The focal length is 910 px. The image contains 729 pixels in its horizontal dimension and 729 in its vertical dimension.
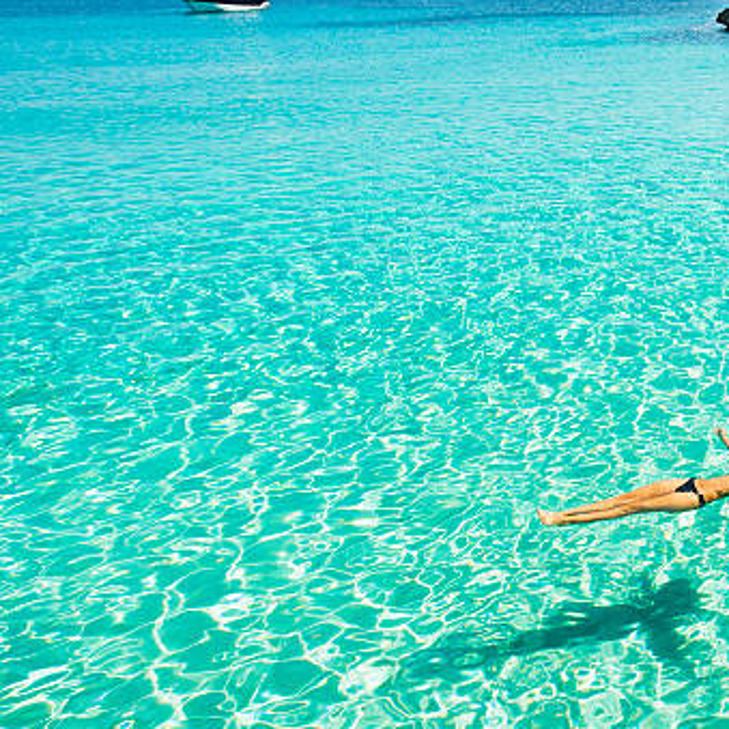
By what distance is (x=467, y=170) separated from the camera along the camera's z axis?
22.6m

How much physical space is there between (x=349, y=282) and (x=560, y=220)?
5.24 m

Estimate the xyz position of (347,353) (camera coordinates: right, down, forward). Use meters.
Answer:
(-0.22, -0.13, 12.56)

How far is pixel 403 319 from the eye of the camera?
537 inches

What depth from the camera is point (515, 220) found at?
60.1 ft

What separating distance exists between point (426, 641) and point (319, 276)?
372 inches

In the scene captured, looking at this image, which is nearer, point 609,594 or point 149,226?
point 609,594

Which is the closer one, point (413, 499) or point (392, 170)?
point (413, 499)

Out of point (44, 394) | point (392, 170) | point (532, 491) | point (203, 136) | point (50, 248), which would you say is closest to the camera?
point (532, 491)

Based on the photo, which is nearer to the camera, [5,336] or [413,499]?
[413,499]

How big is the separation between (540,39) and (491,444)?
196 feet

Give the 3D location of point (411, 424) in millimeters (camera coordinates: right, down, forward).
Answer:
(553, 704, 10481)

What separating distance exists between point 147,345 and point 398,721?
8083 millimetres

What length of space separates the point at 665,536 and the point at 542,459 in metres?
1.69

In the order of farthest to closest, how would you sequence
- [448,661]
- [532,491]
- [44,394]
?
[44,394], [532,491], [448,661]

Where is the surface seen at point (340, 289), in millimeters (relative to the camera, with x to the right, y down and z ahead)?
(-361, -1196, 15072)

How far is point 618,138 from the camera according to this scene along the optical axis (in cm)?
2580

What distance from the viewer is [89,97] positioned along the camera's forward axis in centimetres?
3689

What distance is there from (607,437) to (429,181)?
42.6ft

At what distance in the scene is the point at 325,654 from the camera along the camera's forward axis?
7120 mm

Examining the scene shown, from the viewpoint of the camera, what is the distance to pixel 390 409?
10.9 m

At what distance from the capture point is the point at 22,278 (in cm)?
1630

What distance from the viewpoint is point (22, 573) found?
8358 millimetres
